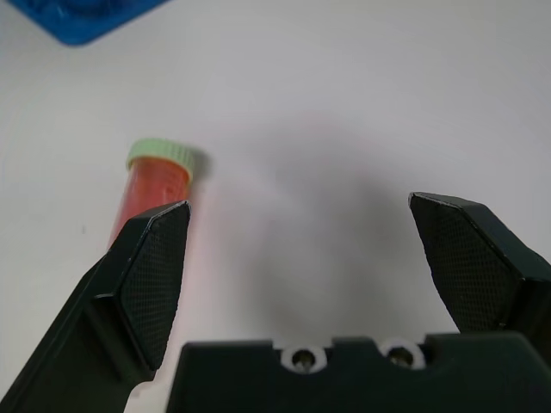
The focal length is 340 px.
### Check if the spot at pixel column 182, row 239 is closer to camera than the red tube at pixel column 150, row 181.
yes

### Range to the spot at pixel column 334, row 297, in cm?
I'd say 14.9 cm.

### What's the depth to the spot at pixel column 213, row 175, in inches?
Close to 7.1 in.

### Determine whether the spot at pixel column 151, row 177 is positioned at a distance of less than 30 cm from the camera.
yes

